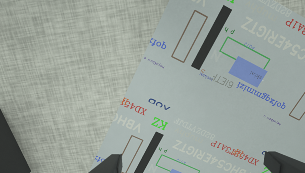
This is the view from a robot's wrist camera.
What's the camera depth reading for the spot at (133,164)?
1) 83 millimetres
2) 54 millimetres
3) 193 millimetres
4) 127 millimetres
3) 193 millimetres
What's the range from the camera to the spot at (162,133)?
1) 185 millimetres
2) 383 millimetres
1) 185 millimetres
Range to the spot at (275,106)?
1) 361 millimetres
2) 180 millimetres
2) 180 millimetres
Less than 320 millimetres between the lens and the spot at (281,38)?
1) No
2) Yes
2) Yes
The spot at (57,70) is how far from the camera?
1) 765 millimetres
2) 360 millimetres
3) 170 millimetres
3) 170 millimetres
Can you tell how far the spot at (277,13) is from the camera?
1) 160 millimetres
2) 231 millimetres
1) 160 millimetres
